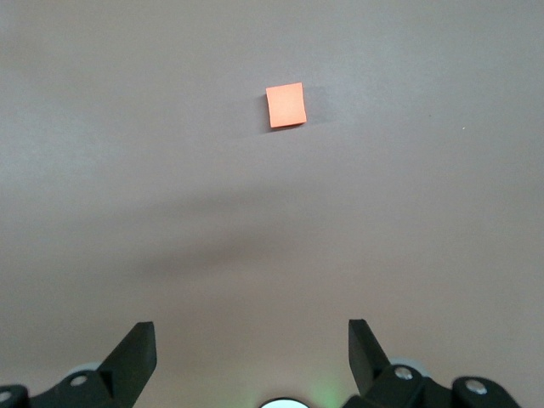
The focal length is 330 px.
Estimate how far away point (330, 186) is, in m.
0.612
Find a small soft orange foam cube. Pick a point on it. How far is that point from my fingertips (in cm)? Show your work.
Where the fingertips would meet: at (252, 325), depth ≈ 16.4 cm
Small soft orange foam cube: at (286, 98), depth ≈ 54.3 cm
Forward = object depth − fingertip depth = 54.3 − 16.4 = 37.9 cm
Right of the fingertips ≈ 3.0 cm
Down from the fingertips ≈ -23.7 cm
Straight-line distance = √(forward² + right² + down²) = √(37.9² + 3.0² + (-23.7)²) = 44.8 cm
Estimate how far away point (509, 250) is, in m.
0.629
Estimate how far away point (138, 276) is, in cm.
65.3
